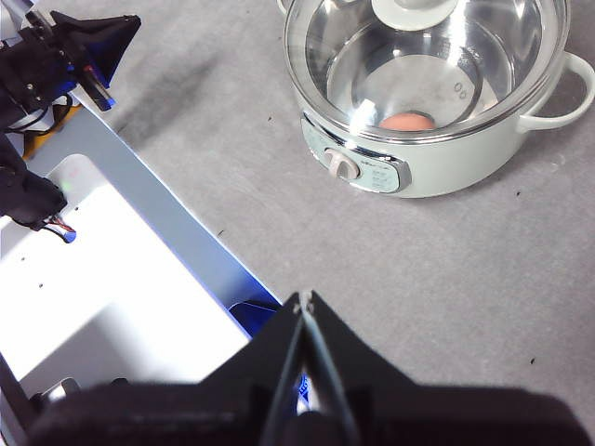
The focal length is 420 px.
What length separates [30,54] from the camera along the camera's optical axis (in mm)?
404

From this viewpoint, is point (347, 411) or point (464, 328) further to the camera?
point (464, 328)

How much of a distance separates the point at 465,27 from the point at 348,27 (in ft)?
0.40

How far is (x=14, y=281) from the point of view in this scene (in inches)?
20.56

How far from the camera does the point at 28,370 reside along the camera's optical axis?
1.565 feet

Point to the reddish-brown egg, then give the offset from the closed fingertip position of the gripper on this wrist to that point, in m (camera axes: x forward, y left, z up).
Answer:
(408,122), offset (0.319, -0.112, 0.133)

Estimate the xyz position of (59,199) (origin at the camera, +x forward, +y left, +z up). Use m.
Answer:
(0.541, 0.314, 0.029)

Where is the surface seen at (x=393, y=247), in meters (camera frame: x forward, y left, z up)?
(0.448, -0.095, -0.028)

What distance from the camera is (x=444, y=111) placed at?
17.73 inches

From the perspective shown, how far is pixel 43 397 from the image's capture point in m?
0.45

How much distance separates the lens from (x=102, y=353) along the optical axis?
0.46m

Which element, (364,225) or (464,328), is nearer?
(464,328)

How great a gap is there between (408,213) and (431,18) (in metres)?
0.20

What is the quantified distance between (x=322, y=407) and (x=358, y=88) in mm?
438

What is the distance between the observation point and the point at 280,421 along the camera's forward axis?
84 millimetres

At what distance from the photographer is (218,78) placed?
0.57 metres

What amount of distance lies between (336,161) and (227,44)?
307 millimetres

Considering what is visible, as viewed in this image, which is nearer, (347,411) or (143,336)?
(347,411)

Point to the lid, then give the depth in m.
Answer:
(428,56), 0.475 m

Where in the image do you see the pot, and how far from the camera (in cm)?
[437, 158], 35.4 cm
